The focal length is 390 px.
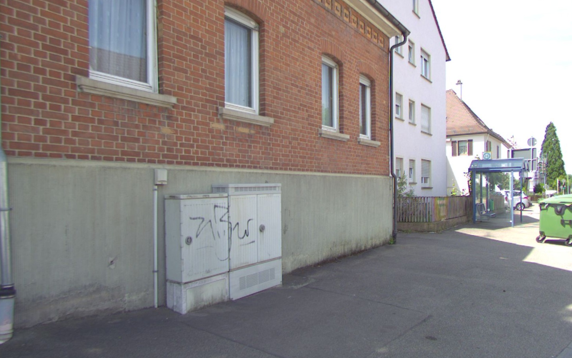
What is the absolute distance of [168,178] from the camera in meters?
4.71

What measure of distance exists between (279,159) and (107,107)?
3071 mm

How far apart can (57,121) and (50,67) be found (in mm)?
496

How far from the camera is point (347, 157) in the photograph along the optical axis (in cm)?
859

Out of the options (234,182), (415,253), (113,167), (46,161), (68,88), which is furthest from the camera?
(415,253)

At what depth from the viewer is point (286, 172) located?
6.65 m

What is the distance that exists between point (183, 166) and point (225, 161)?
0.83 m

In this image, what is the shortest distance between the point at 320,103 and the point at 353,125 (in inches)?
40.9

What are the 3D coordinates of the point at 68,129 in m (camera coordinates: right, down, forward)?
(-2.15, -0.47, 3.89)

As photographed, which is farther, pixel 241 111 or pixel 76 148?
pixel 241 111

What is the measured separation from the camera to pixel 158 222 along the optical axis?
15.1 ft

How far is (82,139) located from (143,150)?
71 centimetres

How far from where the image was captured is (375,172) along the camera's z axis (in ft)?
32.0

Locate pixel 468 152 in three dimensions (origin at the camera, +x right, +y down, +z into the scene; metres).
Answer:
(17.30, -2.40, 37.38)

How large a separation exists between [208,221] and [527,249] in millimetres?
9239

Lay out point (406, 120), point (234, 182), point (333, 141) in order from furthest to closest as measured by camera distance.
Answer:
point (406, 120)
point (333, 141)
point (234, 182)

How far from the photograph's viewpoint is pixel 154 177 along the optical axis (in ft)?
15.0

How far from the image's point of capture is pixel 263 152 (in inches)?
247

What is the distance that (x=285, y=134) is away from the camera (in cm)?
682

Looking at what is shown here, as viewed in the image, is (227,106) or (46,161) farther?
(227,106)

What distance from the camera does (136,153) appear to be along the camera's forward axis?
449 centimetres

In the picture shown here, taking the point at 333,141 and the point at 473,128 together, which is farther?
the point at 473,128

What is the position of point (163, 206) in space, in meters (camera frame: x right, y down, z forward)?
(-1.46, 0.31, 4.67)
